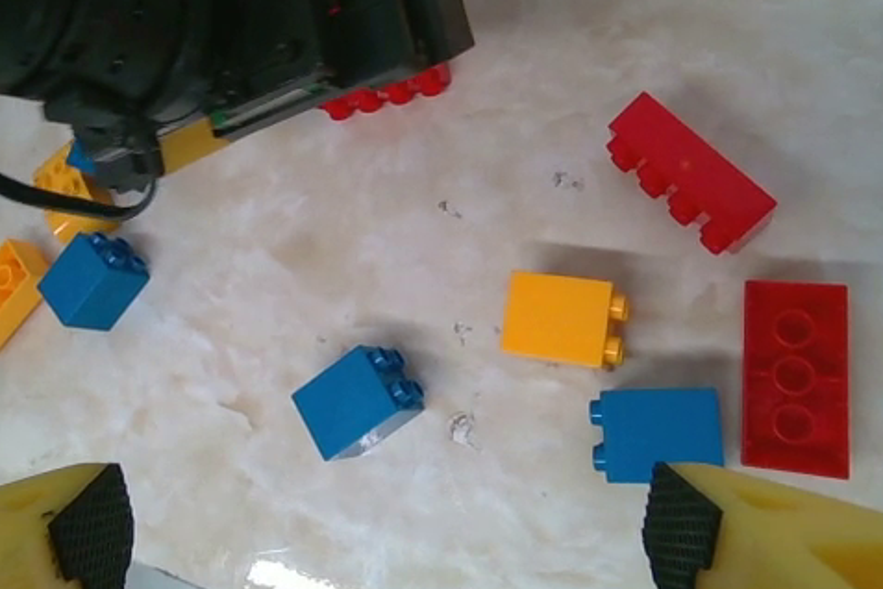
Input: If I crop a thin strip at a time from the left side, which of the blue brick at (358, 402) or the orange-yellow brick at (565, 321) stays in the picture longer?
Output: the orange-yellow brick
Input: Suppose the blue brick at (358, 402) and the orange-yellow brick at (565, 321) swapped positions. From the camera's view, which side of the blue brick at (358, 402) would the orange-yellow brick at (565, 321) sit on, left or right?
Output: left
